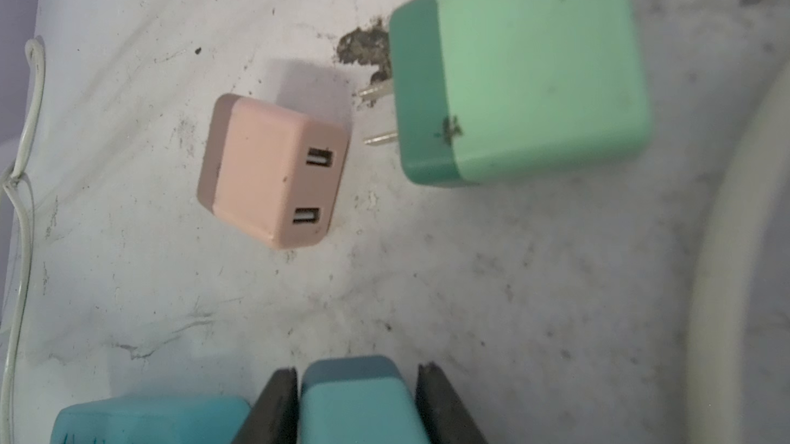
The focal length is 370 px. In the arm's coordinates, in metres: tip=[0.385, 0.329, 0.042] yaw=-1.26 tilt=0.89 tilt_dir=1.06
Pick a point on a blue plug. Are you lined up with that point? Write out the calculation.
Blue plug: pixel (356, 425)
Going straight down, the gripper lands at: (348, 386)
Error right in the image ≈ 0.012 m
Error up in the image ≈ -0.001 m
Image right, in the arm's axes = (cos(yaw), sin(yaw)) = (cos(-1.26), sin(-1.26)) = (0.306, -0.952)
Image up, in the arm's axes = (-sin(yaw), cos(yaw)) = (0.952, 0.306)
Move = error right × image right + error up × image up = 0.012 × (0.306, -0.952) + (-0.001) × (0.952, 0.306) = (0.003, -0.012) m
New position = tip + move = (0.385, 0.329) + (0.003, -0.012) = (0.388, 0.317) m
Distance to move = √(0.003² + (-0.012)²) = 0.012 m
Lined up (within 0.02 m)? 0.012 < 0.02, so yes
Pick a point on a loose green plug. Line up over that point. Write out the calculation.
Loose green plug: pixel (526, 53)
Going straight down, the gripper lands at: (348, 386)
Error right in the image ≈ 0.048 m
Error up in the image ≈ 0.068 m
Image right, in the arm's axes = (cos(yaw), sin(yaw)) = (cos(-1.26), sin(-1.26)) = (0.306, -0.952)
Image up, in the arm's axes = (-sin(yaw), cos(yaw)) = (0.952, 0.306)
Move = error right × image right + error up × image up = 0.048 × (0.306, -0.952) + 0.068 × (0.952, 0.306) = (0.079, -0.025) m
New position = tip + move = (0.385, 0.329) + (0.079, -0.025) = (0.464, 0.304) m
Distance to move = √(0.079² + (-0.025)²) = 0.083 m
Already lined up (within 0.02 m)? 0.083 ≥ 0.02, so no
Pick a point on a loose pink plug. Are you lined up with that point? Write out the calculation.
Loose pink plug: pixel (272, 171)
Going straight down, the gripper lands at: (348, 386)
Error right in the image ≈ -0.024 m
Error up in the image ≈ 0.054 m
Image right, in the arm's axes = (cos(yaw), sin(yaw)) = (cos(-1.26), sin(-1.26)) = (0.306, -0.952)
Image up, in the arm's axes = (-sin(yaw), cos(yaw)) = (0.952, 0.306)
Move = error right × image right + error up × image up = -0.024 × (0.306, -0.952) + 0.054 × (0.952, 0.306) = (0.044, 0.039) m
New position = tip + move = (0.385, 0.329) + (0.044, 0.039) = (0.429, 0.368) m
Distance to move = √(0.044² + 0.039²) = 0.059 m
Lined up (within 0.02 m)? 0.059 ≥ 0.02, so no
